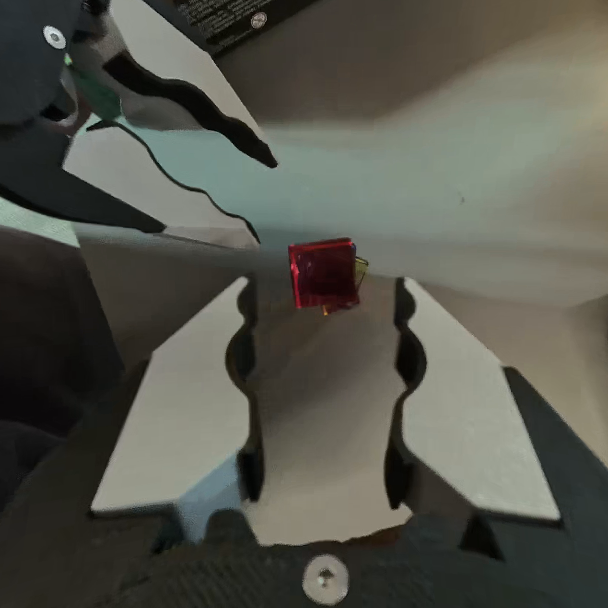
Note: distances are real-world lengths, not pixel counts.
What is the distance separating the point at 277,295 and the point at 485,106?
0.617 ft

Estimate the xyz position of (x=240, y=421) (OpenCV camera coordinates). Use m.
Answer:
(-0.012, 0.024, 0.077)

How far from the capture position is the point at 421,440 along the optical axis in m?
0.07

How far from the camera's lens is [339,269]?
17.3cm

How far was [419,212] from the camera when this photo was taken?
0.26 meters

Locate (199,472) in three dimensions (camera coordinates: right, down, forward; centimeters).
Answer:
(-1.8, 3.0, 6.8)

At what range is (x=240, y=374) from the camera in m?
0.10

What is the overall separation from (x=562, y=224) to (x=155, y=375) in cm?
26.6

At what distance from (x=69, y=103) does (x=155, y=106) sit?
6.2 centimetres

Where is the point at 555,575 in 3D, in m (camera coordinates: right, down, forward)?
(0.035, 0.038, 0.051)

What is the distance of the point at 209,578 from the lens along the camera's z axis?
5.0 cm

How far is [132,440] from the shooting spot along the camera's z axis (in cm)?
7.4

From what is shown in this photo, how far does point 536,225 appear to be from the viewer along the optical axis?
0.811ft

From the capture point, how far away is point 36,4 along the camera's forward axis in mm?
123

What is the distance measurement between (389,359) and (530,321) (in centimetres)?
9.7

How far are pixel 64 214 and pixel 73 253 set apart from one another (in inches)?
7.77

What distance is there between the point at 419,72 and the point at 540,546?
0.28 meters

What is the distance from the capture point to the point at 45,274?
269 millimetres
